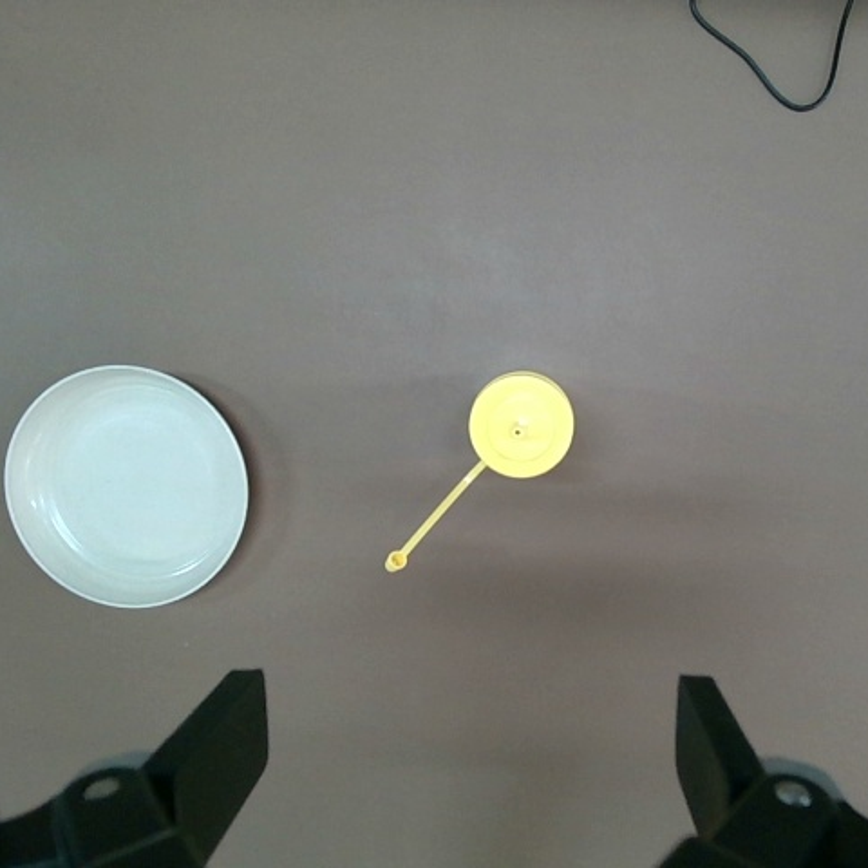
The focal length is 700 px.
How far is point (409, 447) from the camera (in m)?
0.577
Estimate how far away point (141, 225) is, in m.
0.562
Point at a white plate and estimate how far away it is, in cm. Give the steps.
Position in the image: (127, 489)
Edges: (6, 486), (246, 486)
Size in the image = 246 - 6 = 240 px
Actual size ≈ 19.4 cm
Distance = focal length · actual size / size in the image = 700 · 19.4 / 240 = 56.6 cm
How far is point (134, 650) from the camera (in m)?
0.598
